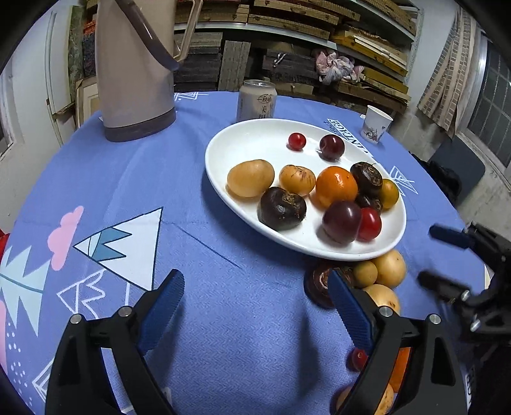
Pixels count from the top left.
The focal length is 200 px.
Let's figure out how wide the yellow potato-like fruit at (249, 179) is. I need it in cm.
4.4 centimetres
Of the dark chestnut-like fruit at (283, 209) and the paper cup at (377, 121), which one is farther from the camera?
The paper cup
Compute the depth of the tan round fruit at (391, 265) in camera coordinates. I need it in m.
0.148 metres
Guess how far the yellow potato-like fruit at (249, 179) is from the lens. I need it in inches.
6.8 inches
